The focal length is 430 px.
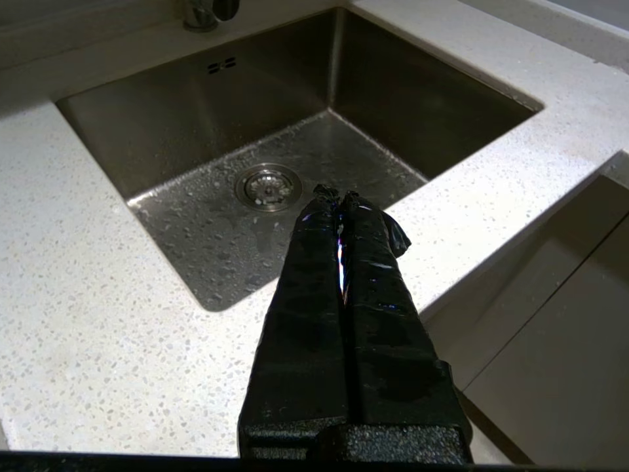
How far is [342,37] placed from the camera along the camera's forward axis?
2.447 feet

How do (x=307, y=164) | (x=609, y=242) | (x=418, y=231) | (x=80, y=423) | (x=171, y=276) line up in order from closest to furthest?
1. (x=80, y=423)
2. (x=171, y=276)
3. (x=418, y=231)
4. (x=609, y=242)
5. (x=307, y=164)

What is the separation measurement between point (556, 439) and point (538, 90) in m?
0.69

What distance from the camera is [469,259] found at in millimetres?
400

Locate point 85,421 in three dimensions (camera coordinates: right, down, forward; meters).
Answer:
(-0.152, 0.123, 0.274)

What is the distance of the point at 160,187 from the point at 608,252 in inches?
25.39

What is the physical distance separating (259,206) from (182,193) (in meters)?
0.12

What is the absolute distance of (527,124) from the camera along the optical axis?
0.54m

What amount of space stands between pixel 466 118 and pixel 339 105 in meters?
0.26

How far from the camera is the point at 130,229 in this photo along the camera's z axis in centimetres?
37.7

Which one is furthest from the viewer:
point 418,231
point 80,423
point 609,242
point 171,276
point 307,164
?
point 307,164

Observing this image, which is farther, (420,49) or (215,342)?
(420,49)

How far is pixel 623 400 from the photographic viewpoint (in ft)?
2.24

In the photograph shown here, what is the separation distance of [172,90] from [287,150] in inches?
9.10

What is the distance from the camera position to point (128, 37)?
1.961ft

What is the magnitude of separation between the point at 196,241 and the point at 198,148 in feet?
0.54

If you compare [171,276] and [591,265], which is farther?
[591,265]

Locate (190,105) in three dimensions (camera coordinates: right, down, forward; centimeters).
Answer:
(-18.2, -19.3, 62.6)

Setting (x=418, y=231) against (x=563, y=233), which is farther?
(x=563, y=233)

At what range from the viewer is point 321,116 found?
821 millimetres

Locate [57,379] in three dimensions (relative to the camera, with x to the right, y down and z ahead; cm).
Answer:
(-18.1, 10.2, 29.1)

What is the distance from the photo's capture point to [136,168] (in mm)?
621

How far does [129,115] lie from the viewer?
0.57 m
